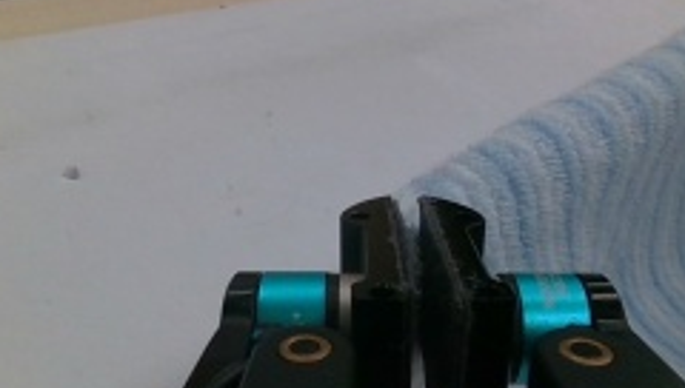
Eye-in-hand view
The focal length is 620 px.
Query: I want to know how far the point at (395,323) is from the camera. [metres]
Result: It's about 0.078 metres away.
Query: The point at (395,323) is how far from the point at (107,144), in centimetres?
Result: It comes to 18.4 centimetres.
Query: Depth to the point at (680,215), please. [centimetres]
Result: Close to 21.6 centimetres.
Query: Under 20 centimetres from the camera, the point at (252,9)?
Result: Nope.
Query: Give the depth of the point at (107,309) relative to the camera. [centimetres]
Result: Around 17.8 centimetres.
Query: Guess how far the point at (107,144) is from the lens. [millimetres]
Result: Looks like 232 millimetres.
